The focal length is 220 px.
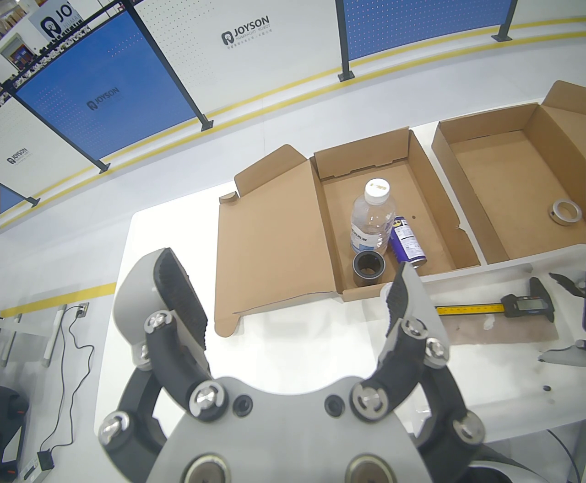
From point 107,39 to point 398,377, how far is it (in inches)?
109.16

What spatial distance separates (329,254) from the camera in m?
0.384

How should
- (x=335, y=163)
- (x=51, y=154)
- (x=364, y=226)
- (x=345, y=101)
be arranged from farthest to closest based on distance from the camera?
1. (x=51, y=154)
2. (x=345, y=101)
3. (x=335, y=163)
4. (x=364, y=226)

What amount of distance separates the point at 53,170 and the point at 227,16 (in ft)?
9.631

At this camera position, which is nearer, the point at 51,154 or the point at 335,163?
the point at 335,163

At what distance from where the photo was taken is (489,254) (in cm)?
35.0

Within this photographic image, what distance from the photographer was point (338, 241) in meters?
0.456

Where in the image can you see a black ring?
[369, 266]

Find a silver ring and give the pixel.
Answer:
[562, 211]

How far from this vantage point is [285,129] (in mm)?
1930

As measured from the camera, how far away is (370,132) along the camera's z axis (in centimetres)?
165.1

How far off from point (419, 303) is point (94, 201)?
3281mm

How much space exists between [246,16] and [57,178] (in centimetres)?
318.6

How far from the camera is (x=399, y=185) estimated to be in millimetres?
470

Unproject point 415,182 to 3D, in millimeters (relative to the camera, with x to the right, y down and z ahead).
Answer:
(269, -149, 462)

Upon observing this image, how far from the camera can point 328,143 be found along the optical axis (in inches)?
67.85

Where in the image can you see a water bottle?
(374, 221)

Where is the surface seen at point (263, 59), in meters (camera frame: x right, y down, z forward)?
(-0.234, -1.730, 1.891)

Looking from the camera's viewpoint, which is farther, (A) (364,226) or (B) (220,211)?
(B) (220,211)

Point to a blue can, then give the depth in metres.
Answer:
(408,240), 0.375 metres

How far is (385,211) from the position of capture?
11.51 inches
